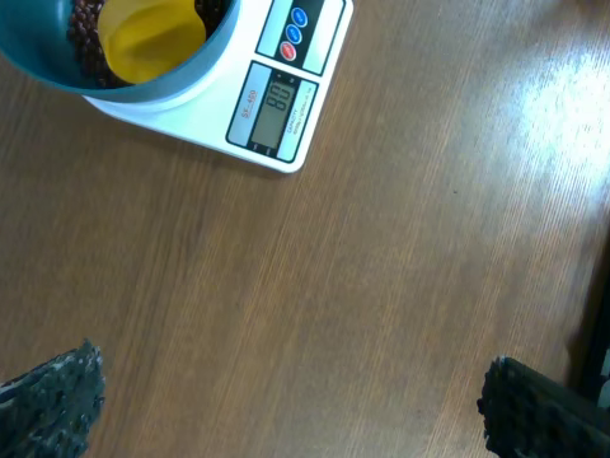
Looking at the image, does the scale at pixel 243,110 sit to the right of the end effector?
Nope

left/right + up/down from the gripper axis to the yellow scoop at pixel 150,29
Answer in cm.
Left 10.0 cm, then up 7.2 cm

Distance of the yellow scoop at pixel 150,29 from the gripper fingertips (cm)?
26.6 cm

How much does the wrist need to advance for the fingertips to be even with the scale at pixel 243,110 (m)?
0.257 m

